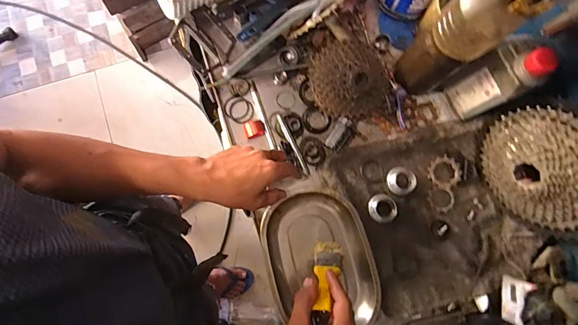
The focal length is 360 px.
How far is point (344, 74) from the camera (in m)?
0.560
